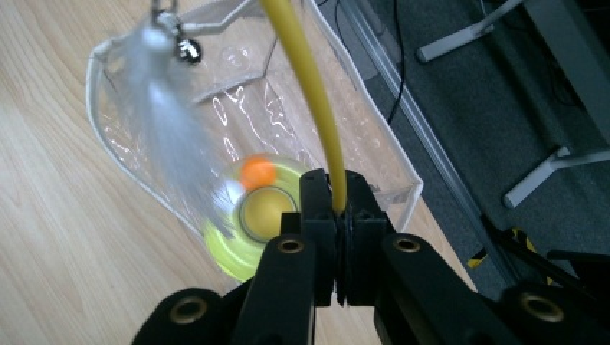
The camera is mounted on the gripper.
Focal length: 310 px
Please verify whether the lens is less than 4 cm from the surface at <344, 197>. No.
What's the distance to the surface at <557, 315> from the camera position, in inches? 2
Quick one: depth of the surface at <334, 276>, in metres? 0.08
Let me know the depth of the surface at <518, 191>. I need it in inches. 57
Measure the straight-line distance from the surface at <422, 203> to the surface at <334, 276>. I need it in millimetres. 478
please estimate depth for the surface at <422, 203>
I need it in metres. 0.52
